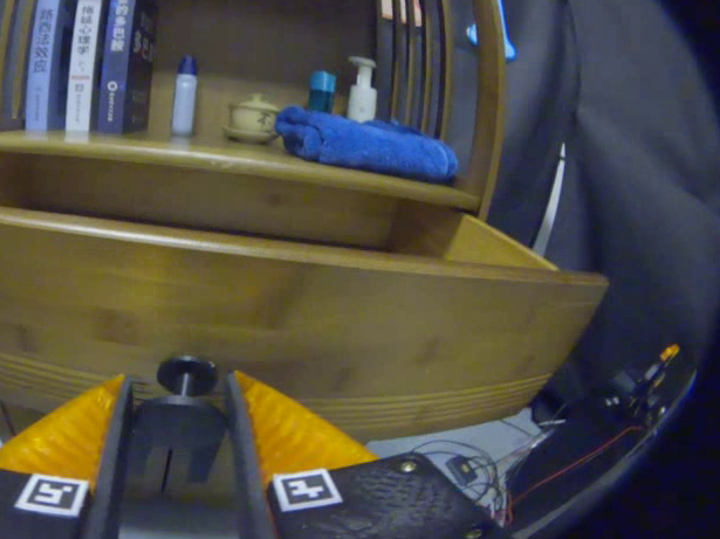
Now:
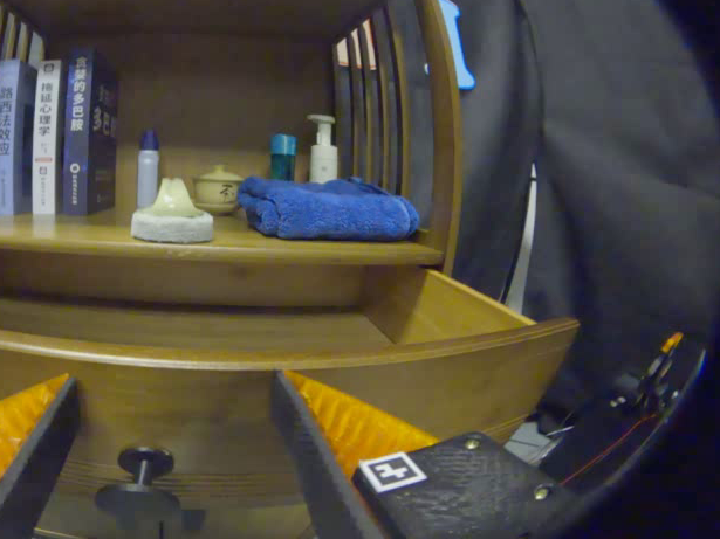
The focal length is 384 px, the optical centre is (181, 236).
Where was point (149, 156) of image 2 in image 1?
[187, 80]
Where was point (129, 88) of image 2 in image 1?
[168, 20]
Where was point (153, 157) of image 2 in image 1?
[192, 81]
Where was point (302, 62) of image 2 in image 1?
[345, 10]
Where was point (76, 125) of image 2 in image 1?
[116, 46]
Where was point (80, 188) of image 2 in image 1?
[116, 106]
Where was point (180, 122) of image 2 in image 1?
[219, 54]
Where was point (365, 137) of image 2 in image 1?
[405, 89]
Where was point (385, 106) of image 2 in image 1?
[428, 63]
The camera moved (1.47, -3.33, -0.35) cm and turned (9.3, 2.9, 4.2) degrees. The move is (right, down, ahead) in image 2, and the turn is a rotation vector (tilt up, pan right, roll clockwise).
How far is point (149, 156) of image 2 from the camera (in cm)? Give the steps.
In image 1: (187, 80)
Lens distortion: too large to triangulate
Depth by eye ≈ 56.6 cm
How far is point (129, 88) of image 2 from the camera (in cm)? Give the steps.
In image 1: (168, 20)
Lens distortion: too large to triangulate
Depth by eye ≈ 64.3 cm
